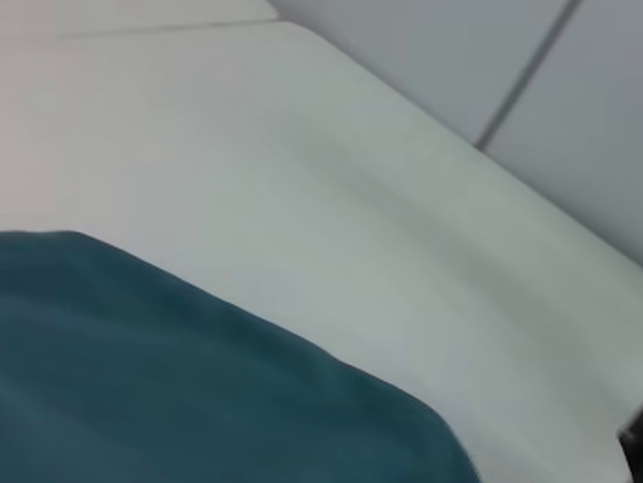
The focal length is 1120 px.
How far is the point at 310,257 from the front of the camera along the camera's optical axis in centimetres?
55.8

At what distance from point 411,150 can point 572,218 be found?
0.456ft

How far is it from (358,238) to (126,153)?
13.2cm

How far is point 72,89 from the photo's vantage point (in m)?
0.579

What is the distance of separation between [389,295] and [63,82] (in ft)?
0.645

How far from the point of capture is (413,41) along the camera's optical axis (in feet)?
2.746

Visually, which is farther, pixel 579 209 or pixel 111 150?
pixel 579 209

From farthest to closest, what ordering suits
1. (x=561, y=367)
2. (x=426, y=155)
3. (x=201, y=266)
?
1. (x=426, y=155)
2. (x=561, y=367)
3. (x=201, y=266)

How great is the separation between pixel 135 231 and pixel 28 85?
0.362ft

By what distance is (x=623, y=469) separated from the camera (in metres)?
0.536

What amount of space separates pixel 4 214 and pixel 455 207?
1.096ft

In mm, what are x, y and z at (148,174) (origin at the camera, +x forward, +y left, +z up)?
(544, 82, 32)

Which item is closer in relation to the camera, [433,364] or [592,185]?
[433,364]

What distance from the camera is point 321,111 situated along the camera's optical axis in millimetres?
735

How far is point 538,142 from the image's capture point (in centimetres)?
81.7

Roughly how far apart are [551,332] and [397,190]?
0.433 feet

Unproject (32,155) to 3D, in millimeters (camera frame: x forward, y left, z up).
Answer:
(505, 126, 38)

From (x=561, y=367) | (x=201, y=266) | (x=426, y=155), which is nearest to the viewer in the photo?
(x=201, y=266)

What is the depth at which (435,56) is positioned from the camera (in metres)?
0.833

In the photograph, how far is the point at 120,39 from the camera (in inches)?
26.06

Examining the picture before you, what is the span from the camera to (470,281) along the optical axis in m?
0.631

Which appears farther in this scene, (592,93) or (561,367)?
(592,93)

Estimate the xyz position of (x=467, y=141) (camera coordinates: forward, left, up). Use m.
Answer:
(0.838, -0.109, 0.076)
